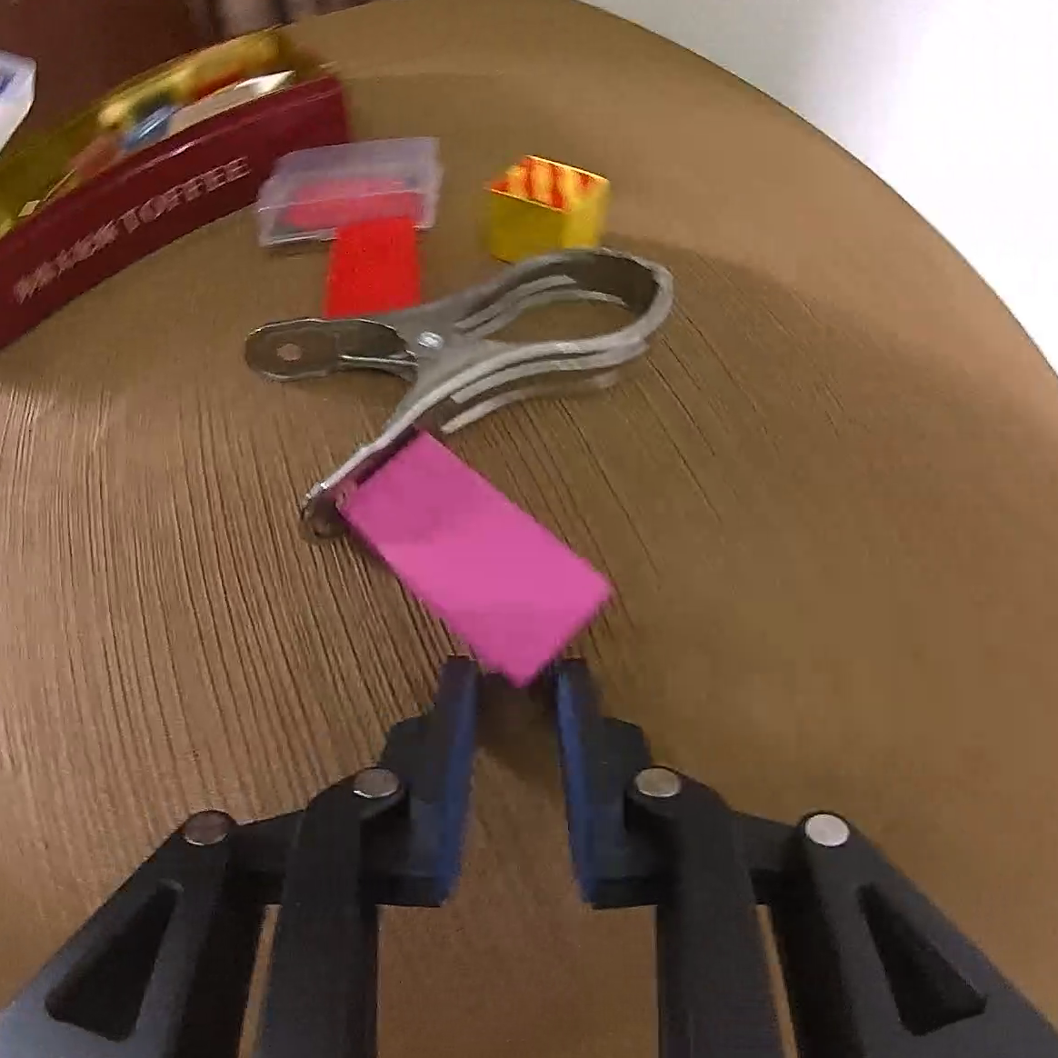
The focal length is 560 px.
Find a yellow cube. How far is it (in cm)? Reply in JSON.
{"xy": [573, 206], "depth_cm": 18.7}
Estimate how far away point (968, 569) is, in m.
0.180
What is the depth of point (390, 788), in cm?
7.9
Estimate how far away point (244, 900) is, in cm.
6.3
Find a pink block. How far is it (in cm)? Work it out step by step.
Location: (482, 563)
Edges: (424, 603), (517, 507)
Size in the image = sqrt((517 - 424)^2 + (603 - 507)^2) = 134 px
True size ≈ 3.5 cm
Distance from the camera = focal length * true size / size in the image = 560 * 3.5 / 134 = 14.6 cm
